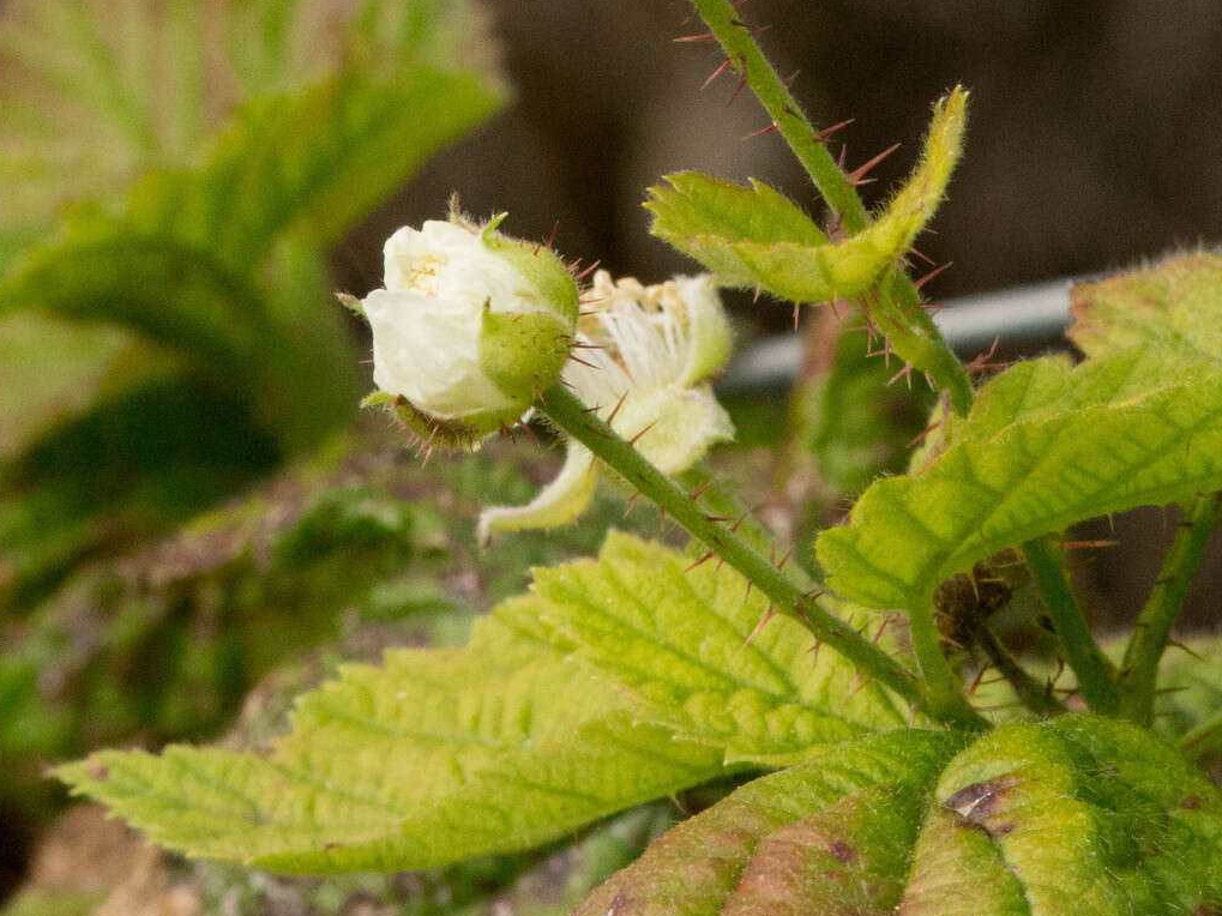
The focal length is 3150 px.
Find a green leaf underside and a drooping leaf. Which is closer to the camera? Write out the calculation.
Green leaf underside: pixel (512, 724), depth ≈ 16.5 cm
Drooping leaf: pixel (1137, 455), depth ≈ 13.9 cm
Compare the depths: 13.9 < 16.5
Closer to the camera: drooping leaf
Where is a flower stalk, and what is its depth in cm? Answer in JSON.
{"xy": [741, 553], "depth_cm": 14.6}
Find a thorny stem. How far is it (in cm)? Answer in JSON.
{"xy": [886, 300], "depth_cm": 14.6}
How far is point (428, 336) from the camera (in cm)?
14.1
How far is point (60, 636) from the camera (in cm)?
24.2
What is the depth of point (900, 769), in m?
0.144
